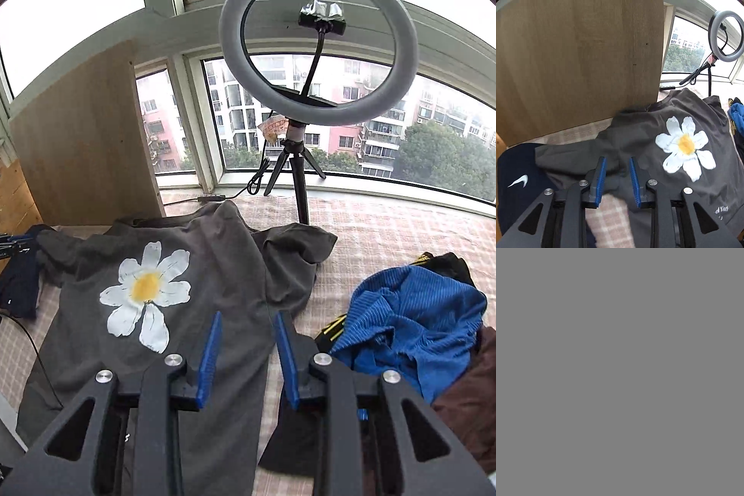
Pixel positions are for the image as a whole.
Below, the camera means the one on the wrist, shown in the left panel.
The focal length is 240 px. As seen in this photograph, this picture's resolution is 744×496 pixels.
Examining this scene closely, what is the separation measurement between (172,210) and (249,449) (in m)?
0.50

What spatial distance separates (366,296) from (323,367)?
10.47 inches

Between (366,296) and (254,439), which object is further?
(366,296)

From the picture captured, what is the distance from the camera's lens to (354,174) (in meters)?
0.53

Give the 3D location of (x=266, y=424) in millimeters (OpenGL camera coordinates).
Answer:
(25, -230, -243)

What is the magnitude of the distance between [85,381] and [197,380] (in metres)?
0.38

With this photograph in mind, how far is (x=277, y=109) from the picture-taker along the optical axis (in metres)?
0.30

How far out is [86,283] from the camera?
41.4cm

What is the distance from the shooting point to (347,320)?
0.947 ft

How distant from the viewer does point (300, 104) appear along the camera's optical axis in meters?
0.28

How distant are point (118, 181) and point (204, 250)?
0.25 metres

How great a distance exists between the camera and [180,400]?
0.07 meters

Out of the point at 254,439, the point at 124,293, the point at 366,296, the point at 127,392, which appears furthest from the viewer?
the point at 124,293

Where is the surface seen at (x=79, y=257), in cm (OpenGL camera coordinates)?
(-39.5, -2.1, -44.9)

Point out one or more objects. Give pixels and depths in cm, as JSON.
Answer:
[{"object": "pink checked bedcover", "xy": [399, 237], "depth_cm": 40.5}]

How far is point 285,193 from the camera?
51.4 centimetres

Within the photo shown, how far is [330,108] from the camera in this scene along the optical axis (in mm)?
258
